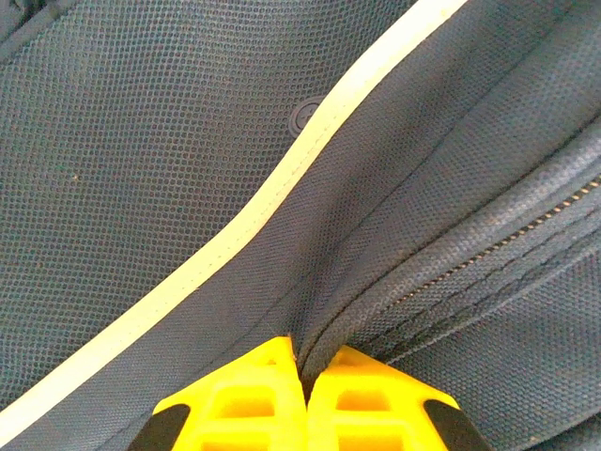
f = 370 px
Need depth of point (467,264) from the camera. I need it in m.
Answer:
Roughly 0.068 m
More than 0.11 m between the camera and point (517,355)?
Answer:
No
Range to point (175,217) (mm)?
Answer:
Roughly 116 mm
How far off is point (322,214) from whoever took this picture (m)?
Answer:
Roughly 0.100 m
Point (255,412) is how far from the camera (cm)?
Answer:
Roughly 7.0 cm
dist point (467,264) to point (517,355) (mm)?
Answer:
Roughly 26 mm
